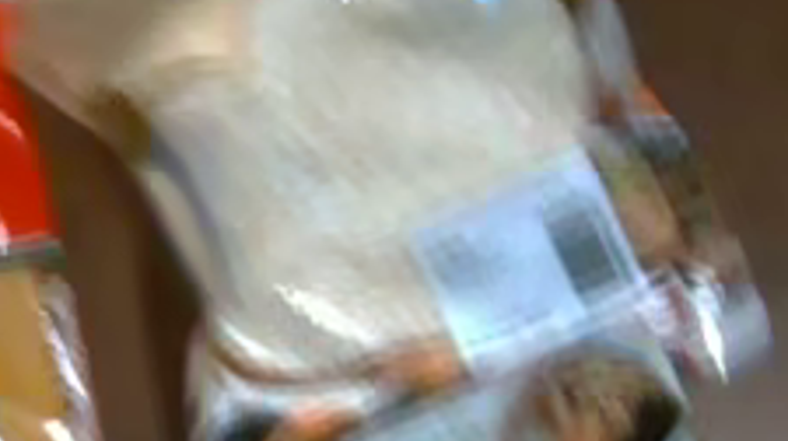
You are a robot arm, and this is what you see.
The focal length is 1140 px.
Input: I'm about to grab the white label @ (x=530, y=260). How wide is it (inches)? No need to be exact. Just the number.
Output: 2
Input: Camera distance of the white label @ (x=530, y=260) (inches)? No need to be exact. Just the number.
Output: 11
